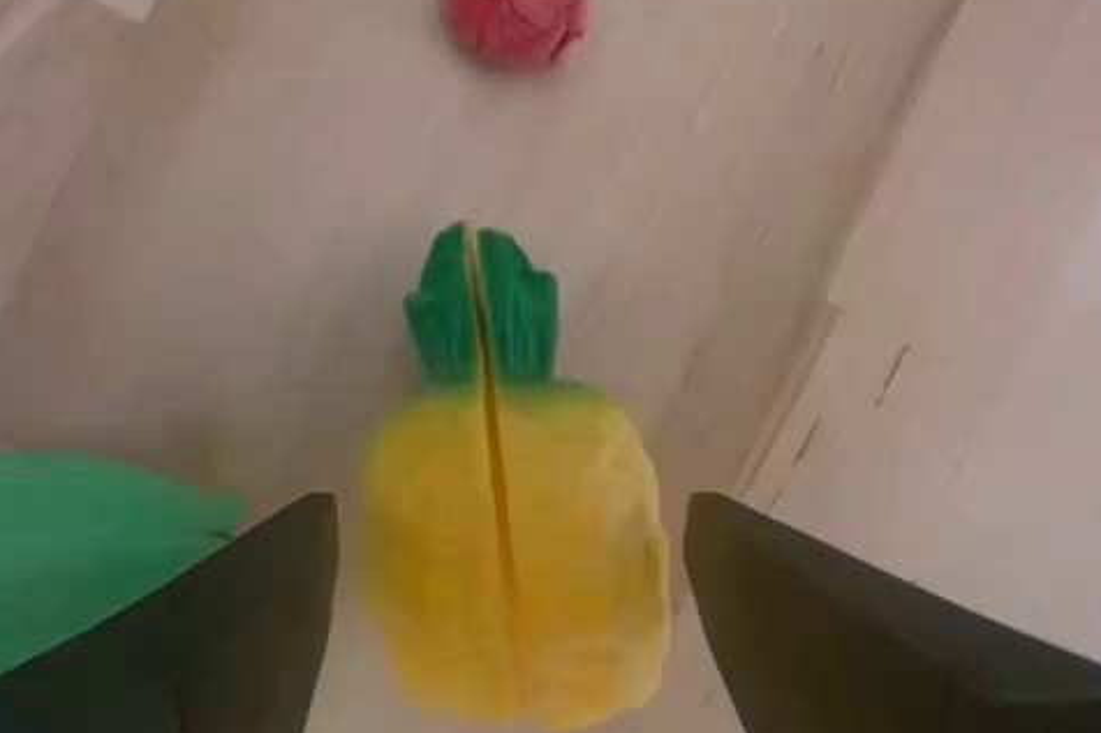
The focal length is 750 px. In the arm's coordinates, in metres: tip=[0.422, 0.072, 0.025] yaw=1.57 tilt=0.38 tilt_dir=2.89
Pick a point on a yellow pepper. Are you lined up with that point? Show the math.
Yellow pepper: pixel (512, 535)
Spot straight below the gripper: (524, 515)
Offset right in the picture ≈ -0.003 m
Offset up in the picture ≈ -0.002 m
Picture right, in the arm's axes = (cos(yaw), sin(yaw)) = (cos(1.57), sin(1.57)) = (0.001, 1.000)
Picture up, in the arm's axes = (-sin(yaw), cos(yaw)) = (-1.000, 0.001)
Move = offset right × picture right + offset up × picture up = -0.003 × (0.001, 1.000) + (-0.002) × (-1.000, 0.001) = (0.002, -0.003) m
Goal = tip + move = (0.422, 0.072) + (0.002, -0.003) = (0.424, 0.069) m
Distance to move = √(0.002² + (-0.003)²) = 0.004 m
Lined up (within 0.02 m)? 0.004 < 0.02, so yes
